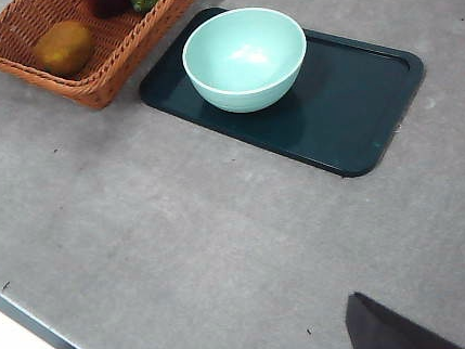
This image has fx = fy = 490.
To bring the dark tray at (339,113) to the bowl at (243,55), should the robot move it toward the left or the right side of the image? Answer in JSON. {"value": "left"}
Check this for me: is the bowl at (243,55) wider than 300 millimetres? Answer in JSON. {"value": false}
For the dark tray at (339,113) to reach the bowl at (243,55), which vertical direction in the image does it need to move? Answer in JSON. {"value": "up"}
